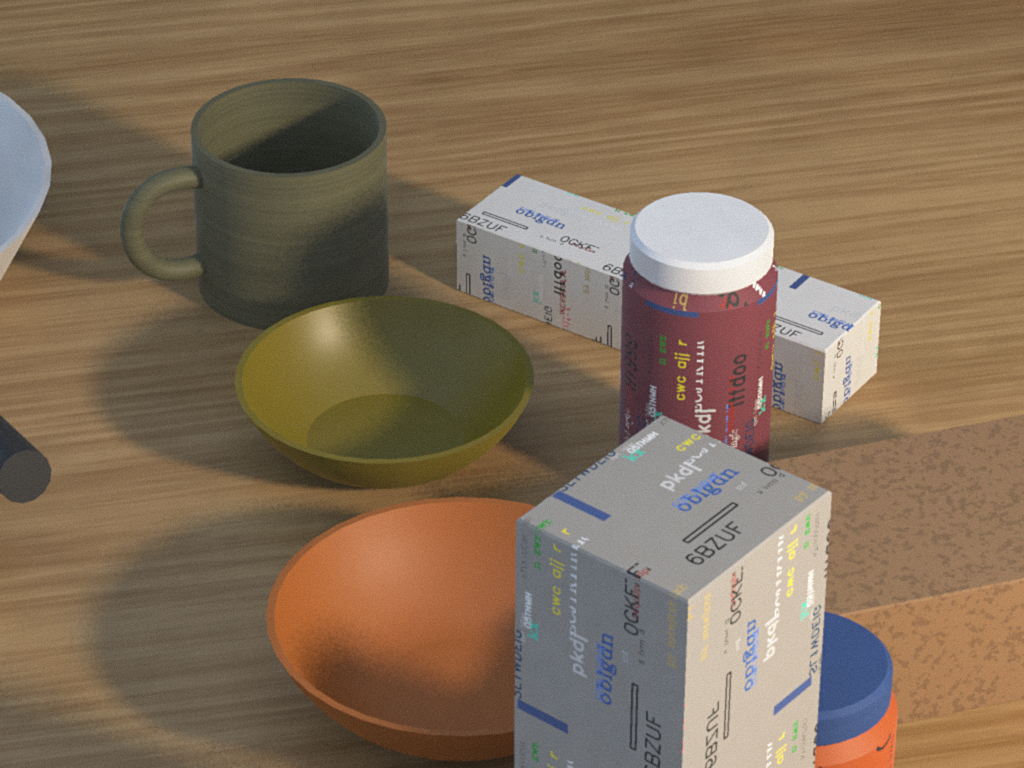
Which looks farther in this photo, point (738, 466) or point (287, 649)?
point (287, 649)

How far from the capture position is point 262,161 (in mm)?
1719

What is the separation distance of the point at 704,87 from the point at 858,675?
0.60m

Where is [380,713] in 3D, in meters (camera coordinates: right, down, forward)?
(-0.050, 0.124, 1.452)

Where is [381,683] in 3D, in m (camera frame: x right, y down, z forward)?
(-0.050, 0.114, 1.467)

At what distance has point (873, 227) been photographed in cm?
174.9

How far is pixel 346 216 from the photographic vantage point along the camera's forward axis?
1653 mm

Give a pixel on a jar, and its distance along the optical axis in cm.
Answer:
[699, 320], 150.2 cm

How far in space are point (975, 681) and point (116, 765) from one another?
0.32 meters

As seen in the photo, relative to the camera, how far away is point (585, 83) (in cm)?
185.7

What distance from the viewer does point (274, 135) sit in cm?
171.4

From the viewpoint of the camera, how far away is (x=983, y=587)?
142.9 centimetres

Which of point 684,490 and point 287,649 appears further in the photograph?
point 287,649

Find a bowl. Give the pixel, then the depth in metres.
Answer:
(384,389), 1.630 metres

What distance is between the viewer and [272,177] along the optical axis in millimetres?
1632

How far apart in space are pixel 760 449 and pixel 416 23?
433 mm

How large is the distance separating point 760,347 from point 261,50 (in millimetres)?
448

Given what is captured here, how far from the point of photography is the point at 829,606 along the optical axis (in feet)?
4.65

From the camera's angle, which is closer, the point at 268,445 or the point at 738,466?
the point at 738,466
